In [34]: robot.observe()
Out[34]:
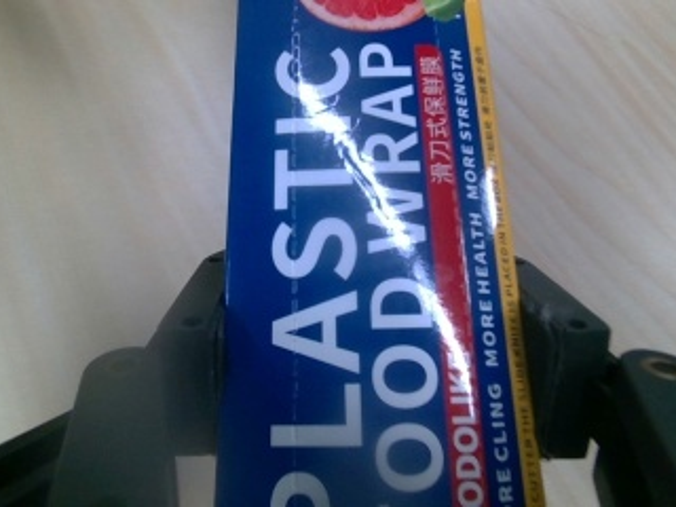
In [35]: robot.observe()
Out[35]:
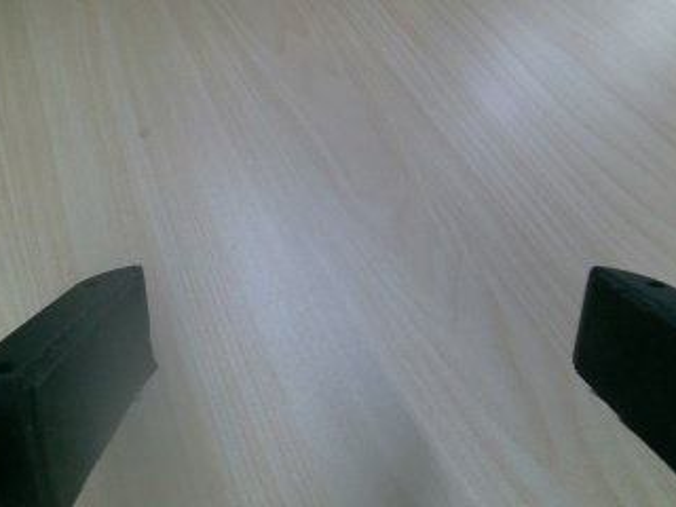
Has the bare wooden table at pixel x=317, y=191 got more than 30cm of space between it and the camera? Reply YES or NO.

NO

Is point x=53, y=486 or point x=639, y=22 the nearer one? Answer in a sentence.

It's point x=53, y=486.

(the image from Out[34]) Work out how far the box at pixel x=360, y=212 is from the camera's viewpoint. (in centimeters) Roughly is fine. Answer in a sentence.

The box at pixel x=360, y=212 sits about 7cm away.

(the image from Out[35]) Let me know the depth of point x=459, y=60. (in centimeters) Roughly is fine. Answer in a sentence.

Point x=459, y=60 sits about 27cm away.

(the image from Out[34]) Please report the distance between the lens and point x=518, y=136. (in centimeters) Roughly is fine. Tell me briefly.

Roughly 20cm from the viewpoint.

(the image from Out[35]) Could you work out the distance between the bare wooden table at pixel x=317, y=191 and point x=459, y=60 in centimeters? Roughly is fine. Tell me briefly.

Somewhere around 13cm.

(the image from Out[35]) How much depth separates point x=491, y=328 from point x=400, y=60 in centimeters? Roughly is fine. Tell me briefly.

Something like 8cm.

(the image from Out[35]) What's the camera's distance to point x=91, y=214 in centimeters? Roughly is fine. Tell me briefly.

Depth: 19cm.

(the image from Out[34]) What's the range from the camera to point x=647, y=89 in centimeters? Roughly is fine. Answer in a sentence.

It's 21cm away.

